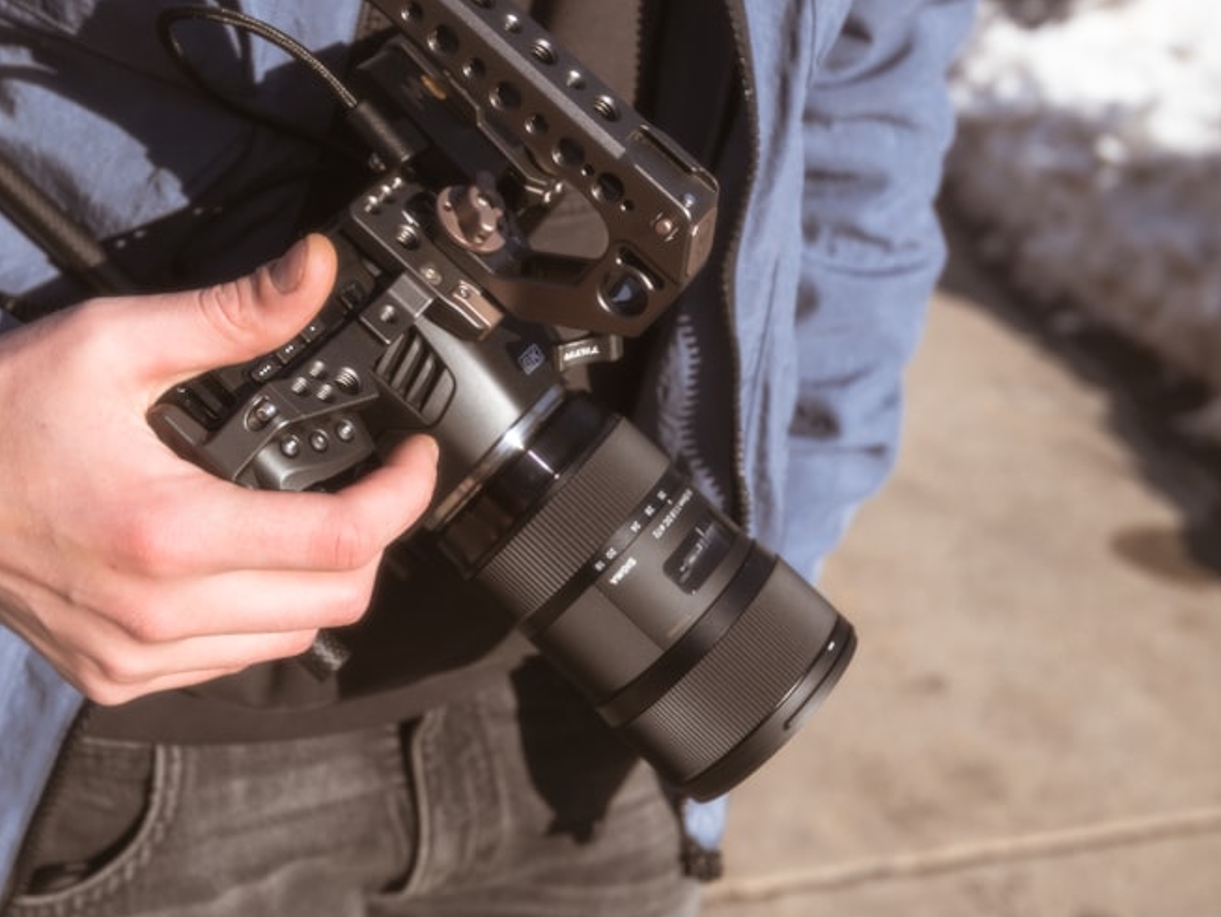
Is it more than 100 centimeters from the camera to the camera lens?
(1) No (2) Yes
Answer: 1
Seen from the camera, which is farther off, point [19, 443] or point [546, 757]?
(1) point [546, 757] (2) point [19, 443]
Answer: 1
For this image, determine the depth of the black camera at [505, 365].
(1) 35.6 centimeters (2) 73.5 centimeters (3) 314.0 centimeters (4) 151.9 centimeters
Answer: 2
Is point [163, 775] out past 40 centimeters from the camera?
(1) No (2) Yes
Answer: 2
